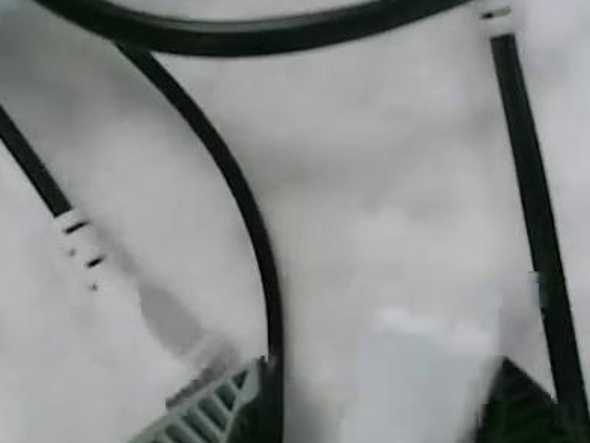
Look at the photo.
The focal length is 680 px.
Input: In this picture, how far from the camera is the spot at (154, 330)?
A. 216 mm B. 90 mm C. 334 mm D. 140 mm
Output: D
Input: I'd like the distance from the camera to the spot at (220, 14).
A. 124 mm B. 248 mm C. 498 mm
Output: A
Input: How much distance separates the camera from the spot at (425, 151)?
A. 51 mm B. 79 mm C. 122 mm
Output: C
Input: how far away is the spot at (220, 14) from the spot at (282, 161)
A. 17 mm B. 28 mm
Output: B
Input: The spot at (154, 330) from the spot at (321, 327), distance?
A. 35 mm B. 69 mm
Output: A
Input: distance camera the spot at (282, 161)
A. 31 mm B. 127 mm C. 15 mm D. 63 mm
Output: B
